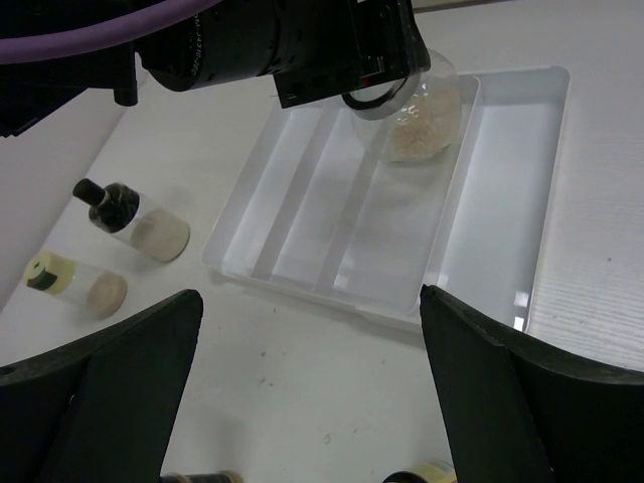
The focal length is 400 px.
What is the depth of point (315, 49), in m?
0.23
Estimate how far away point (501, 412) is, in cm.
8.1
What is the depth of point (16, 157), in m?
0.65
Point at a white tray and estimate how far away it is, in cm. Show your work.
Position in the image: (329, 225)
Opposite edges: (249, 157), (545, 209)
Span in pixels = √((545 − 249)² + (209 − 157)²) = 301 px
True span ≈ 34.5 cm
Depth = focal length × true span / span in pixels = 400 × 34.5 / 301 = 45.8 cm
